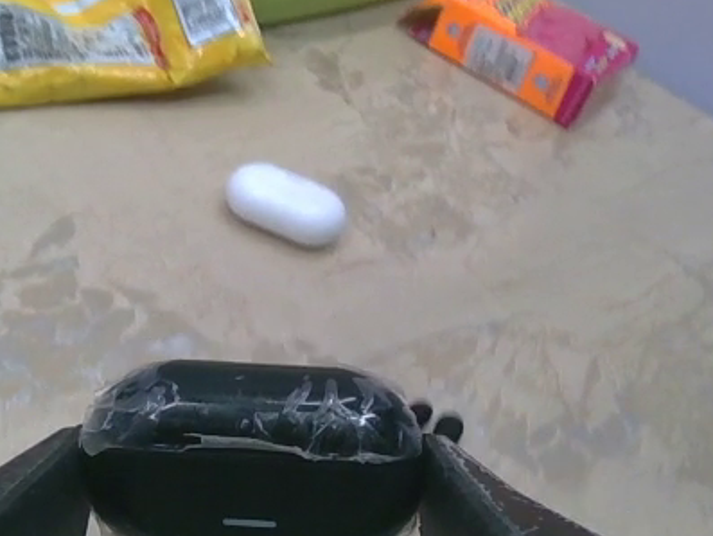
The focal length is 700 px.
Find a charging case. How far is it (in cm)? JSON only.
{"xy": [227, 461], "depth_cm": 12.6}
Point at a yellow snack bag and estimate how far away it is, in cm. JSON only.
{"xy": [58, 6], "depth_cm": 44.3}
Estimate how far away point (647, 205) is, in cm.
48.0
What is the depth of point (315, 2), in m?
0.53
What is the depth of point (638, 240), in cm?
45.1
